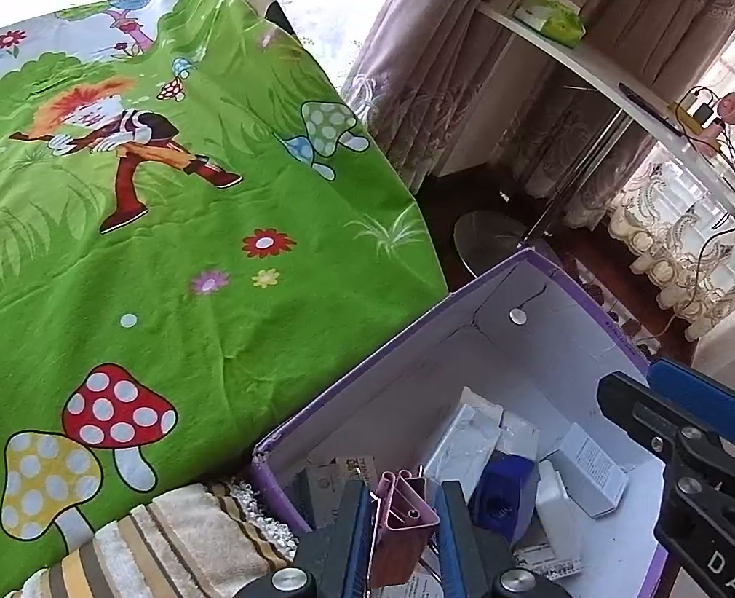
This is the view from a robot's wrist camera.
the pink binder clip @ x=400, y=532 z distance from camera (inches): 4
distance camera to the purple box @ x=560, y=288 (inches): 15
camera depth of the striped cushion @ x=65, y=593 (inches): 4
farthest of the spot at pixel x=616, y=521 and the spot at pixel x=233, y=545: spot at pixel x=616, y=521
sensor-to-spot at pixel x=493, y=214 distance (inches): 60
